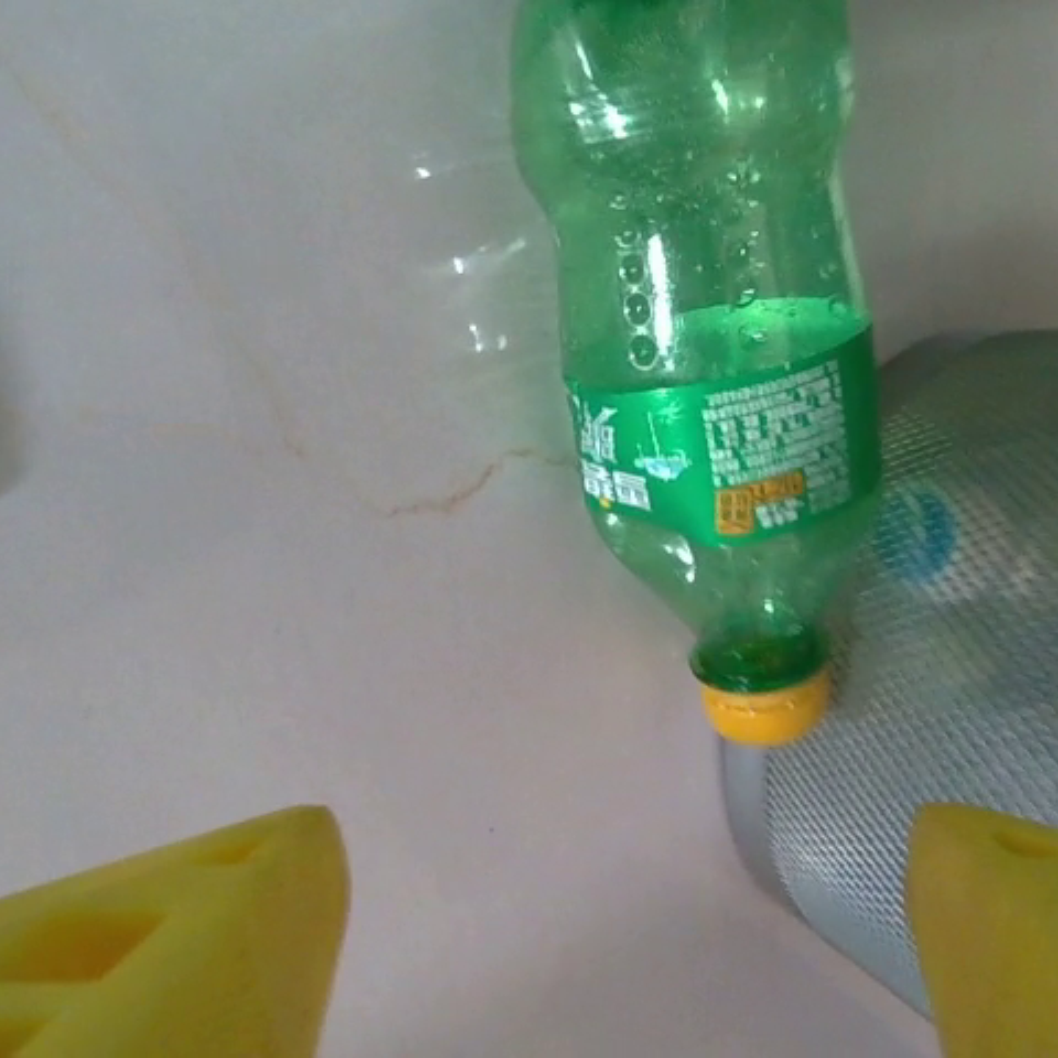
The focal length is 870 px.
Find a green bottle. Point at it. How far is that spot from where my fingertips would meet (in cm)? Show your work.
Where the fingertips would meet: pixel (624, 850), depth ≈ 9.4 cm
Green bottle: pixel (717, 331), depth ≈ 14.6 cm
Forward = object depth - fingertip depth = 14.6 - 9.4 = 5.2 cm
Right of the fingertips ≈ 1.7 cm
Down from the fingertips ≈ -6.8 cm
Straight-line distance = √(forward² + right² + down²) = √(5.2² + 1.7² + (-6.8)²) = 8.7 cm
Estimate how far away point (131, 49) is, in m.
0.130
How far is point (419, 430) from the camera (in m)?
0.172
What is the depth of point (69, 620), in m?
0.140
